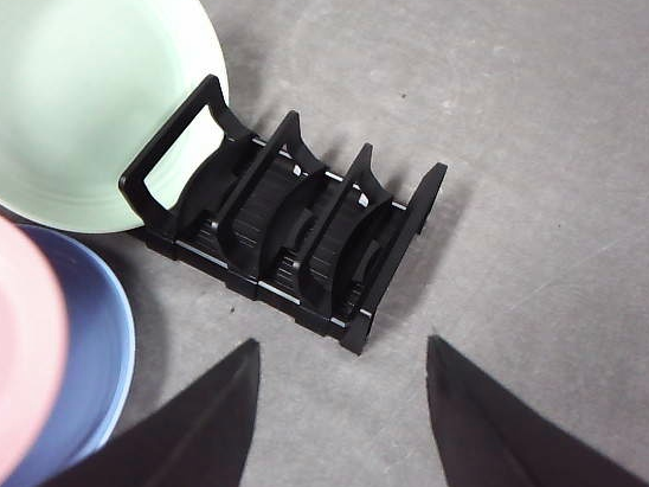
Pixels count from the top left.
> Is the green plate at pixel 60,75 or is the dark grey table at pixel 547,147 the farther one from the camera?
The dark grey table is further.
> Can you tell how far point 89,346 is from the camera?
The camera is 35.6 centimeters from point 89,346.
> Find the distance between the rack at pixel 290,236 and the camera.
Around 39.0 centimeters.
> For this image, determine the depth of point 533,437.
Maybe 7.8 centimeters.
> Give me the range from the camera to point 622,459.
I'd say 34.0 centimeters.
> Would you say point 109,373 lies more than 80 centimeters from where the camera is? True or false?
False.
